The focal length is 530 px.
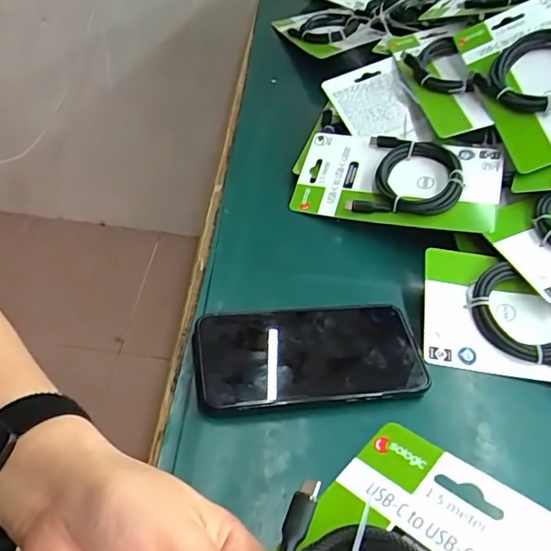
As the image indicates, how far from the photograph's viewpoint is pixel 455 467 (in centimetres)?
24.6

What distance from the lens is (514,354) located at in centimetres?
39.3

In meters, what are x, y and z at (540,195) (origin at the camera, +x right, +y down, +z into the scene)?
(0.226, -0.068, 0.452)

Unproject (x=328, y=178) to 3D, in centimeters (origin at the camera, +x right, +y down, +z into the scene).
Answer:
(5.1, -9.3, 50.8)

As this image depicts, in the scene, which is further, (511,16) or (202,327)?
(511,16)

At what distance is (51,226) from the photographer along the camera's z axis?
1543mm

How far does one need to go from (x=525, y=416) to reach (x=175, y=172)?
120.9 cm

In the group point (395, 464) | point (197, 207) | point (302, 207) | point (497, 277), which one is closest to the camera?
point (395, 464)

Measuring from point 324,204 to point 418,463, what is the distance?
28.9 cm

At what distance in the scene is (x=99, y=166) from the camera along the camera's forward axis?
1.456 m

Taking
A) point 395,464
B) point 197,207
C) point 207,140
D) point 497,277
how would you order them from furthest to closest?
point 197,207 > point 207,140 > point 497,277 > point 395,464

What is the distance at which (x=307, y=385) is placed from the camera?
348 millimetres

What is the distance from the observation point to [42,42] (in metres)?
1.226

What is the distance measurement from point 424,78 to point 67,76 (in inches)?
40.64

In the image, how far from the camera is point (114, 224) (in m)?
1.541

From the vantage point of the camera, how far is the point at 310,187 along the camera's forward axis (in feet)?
1.660

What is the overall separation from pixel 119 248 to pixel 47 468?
140.6cm

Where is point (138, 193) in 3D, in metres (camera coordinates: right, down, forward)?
(-0.386, -0.230, 1.495)

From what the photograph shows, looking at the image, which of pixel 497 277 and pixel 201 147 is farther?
pixel 201 147

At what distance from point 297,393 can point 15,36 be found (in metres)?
1.229

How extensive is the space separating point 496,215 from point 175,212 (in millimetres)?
1157

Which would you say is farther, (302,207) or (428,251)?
(302,207)

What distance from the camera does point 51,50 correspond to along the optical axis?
1238 millimetres
